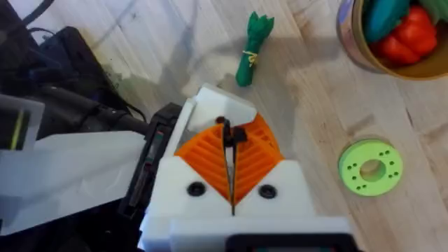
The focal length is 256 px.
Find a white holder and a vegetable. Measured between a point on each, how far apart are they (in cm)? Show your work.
White holder: pixel (210, 101), depth ≈ 21.5 cm
Vegetable: pixel (251, 42), depth ≈ 35.0 cm
Difference across the image ≈ 10.3 cm
Depth difference = 35.0 - 21.5 = 13.5 cm
Distance = sqrt(difference across the image^2 + depth difference^2) = sqrt(10.3^2 + 13.5^2) = 17.0 cm
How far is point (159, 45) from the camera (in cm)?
38.3
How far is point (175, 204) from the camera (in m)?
0.129
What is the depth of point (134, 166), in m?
0.215
